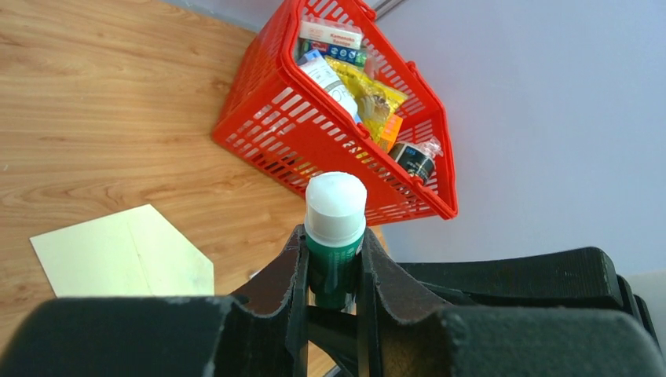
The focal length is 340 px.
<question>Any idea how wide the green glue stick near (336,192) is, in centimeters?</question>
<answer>1.8 cm</answer>
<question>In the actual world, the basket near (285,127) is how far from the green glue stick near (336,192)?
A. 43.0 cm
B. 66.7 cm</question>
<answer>A.</answer>
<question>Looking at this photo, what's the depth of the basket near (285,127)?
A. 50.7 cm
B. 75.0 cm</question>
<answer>A.</answer>
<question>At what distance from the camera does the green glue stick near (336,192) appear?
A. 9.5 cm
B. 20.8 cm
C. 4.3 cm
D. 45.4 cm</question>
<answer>A.</answer>
